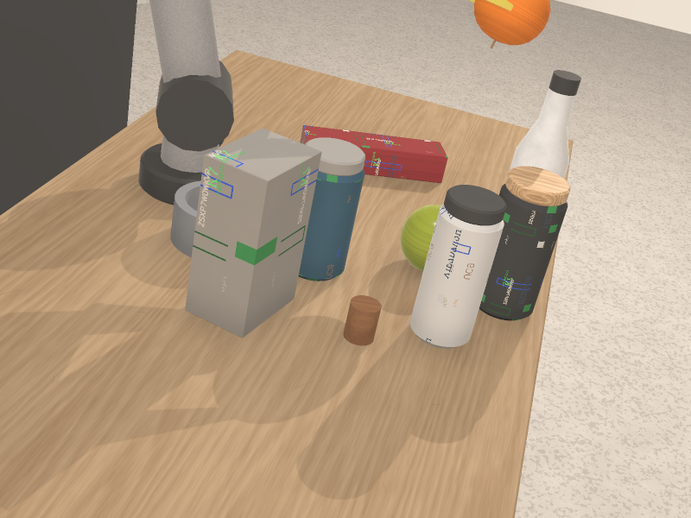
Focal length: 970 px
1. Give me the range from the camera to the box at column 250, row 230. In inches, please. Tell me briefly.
Somewhere near 33.3 inches.
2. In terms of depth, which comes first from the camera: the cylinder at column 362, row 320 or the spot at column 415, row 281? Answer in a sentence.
The cylinder at column 362, row 320 is nearer the lens.
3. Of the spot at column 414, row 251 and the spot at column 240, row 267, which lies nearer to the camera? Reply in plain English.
The spot at column 240, row 267, by the look of it.
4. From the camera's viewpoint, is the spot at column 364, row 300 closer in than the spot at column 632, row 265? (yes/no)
yes
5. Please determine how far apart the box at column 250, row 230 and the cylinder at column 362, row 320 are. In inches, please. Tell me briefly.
Estimated: 5.7 inches.
